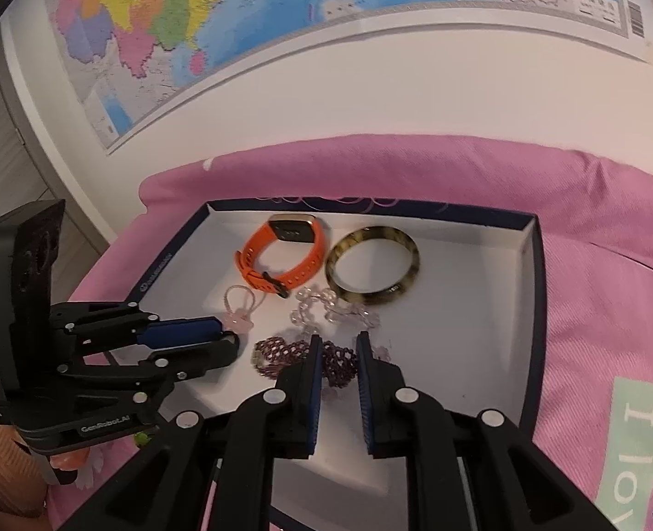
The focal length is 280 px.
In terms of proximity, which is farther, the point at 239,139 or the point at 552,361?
the point at 239,139

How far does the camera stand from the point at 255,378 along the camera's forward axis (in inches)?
6.16

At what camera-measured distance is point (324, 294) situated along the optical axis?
17.5cm

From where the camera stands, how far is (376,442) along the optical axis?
6.3 centimetres

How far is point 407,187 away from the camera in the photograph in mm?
230

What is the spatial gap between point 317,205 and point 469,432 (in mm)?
181

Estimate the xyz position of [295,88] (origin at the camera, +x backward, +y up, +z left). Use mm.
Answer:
(-232, 171, 31)

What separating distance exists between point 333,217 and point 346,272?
0.150 ft

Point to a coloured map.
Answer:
[243,11]

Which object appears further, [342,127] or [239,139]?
[239,139]

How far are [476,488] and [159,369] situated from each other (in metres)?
0.146

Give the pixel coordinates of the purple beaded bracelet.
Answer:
(289, 353)

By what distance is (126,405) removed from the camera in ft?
0.297

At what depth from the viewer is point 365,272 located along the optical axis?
0.181 metres

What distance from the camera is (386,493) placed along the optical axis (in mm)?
94

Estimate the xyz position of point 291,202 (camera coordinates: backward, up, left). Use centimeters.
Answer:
(-22.2, 5.1, 2.8)

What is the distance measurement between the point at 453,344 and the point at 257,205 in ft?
0.640

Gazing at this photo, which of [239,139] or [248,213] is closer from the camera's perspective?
[248,213]

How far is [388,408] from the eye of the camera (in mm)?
74
